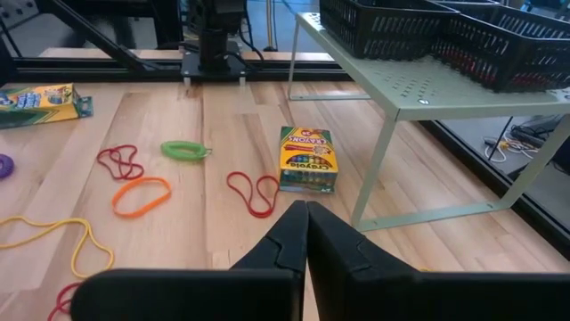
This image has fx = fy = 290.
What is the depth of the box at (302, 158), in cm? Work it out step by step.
True span ≈ 7.4 cm
Opposite edges: (279, 158), (336, 160)
Span in pixels = sqrt((336 - 279)^2 + (160 - 158)^2) = 57 px
Distance = focal length * true span / span in pixels = 290 * 7.4 / 57 = 37.6 cm
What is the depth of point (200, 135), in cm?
43.6
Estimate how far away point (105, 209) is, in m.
0.314
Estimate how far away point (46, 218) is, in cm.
29.6
